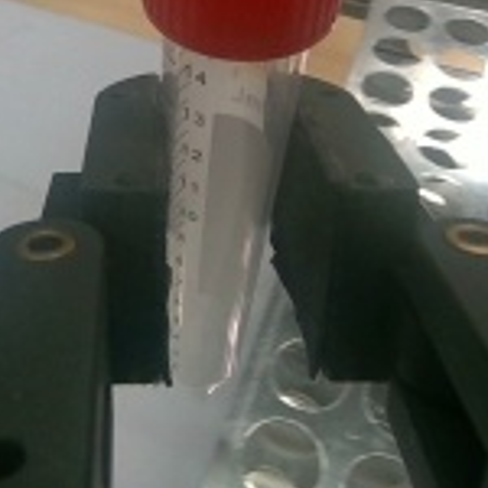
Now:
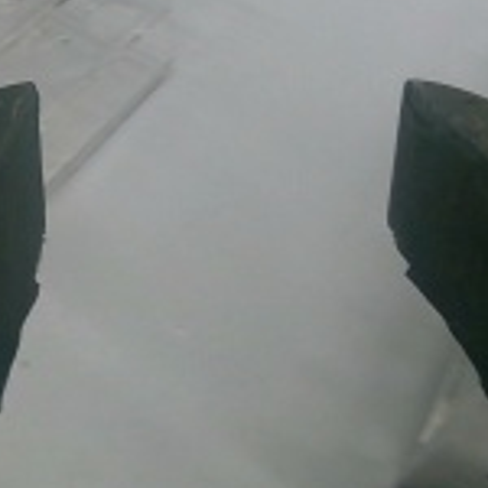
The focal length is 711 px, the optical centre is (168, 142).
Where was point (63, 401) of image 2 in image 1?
out of view
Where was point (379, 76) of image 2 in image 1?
hidden
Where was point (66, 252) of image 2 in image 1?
out of view
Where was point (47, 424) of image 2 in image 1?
out of view
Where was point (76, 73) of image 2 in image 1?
out of view
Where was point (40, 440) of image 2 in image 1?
out of view
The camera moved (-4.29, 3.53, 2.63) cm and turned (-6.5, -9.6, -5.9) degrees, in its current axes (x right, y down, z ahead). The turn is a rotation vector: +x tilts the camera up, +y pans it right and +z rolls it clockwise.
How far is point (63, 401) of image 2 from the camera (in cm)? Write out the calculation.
Same point in image 1: out of view, so can't triangulate
Depth by eye ≈ 19.7 cm
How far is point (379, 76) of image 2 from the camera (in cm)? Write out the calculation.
Same point in image 1: hidden, so can't triangulate
Depth by eye ≈ 26.8 cm
